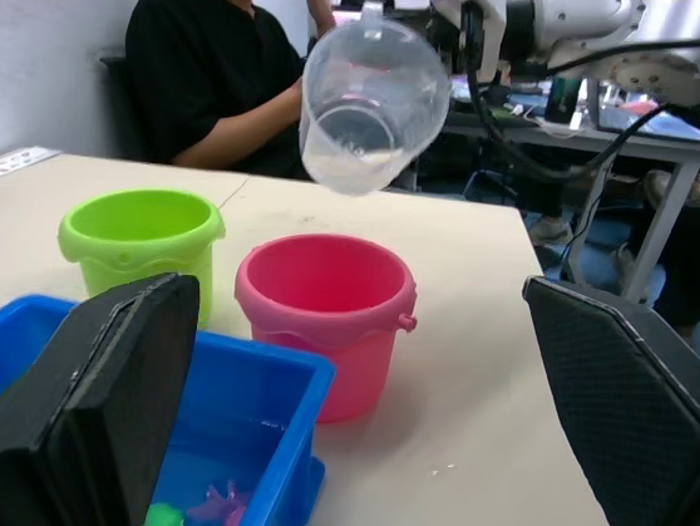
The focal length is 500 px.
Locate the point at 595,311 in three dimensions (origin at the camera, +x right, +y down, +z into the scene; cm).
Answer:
(3.9, 0.8, 7.8)

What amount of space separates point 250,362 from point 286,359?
0.021m

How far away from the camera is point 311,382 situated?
0.248 meters

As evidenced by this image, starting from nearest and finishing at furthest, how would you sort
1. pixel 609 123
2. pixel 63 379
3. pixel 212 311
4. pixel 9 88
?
pixel 63 379 < pixel 212 311 < pixel 9 88 < pixel 609 123

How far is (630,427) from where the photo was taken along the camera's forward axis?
69 millimetres

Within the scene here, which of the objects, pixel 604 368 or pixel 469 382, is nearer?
pixel 604 368

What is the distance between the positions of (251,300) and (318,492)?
0.118 m

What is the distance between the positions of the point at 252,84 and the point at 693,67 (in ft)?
2.771

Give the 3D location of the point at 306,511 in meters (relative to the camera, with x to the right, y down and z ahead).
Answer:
(-0.023, 0.130, 0.257)

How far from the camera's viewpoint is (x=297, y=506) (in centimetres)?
24.9

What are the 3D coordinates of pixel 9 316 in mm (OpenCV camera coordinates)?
(-202, 32, 288)

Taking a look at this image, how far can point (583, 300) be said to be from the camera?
8.2cm

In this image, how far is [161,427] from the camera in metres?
0.076

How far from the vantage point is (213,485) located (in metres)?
0.273

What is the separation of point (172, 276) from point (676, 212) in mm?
1418

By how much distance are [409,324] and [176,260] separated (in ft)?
0.585

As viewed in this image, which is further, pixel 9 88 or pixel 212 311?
pixel 9 88

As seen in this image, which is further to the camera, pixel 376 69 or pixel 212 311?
pixel 212 311

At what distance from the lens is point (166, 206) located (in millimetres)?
440

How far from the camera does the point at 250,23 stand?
3.333 feet

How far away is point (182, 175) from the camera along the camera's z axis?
0.782 m

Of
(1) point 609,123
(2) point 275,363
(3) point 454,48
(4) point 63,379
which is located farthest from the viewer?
(1) point 609,123

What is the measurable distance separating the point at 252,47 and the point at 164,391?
106.9cm
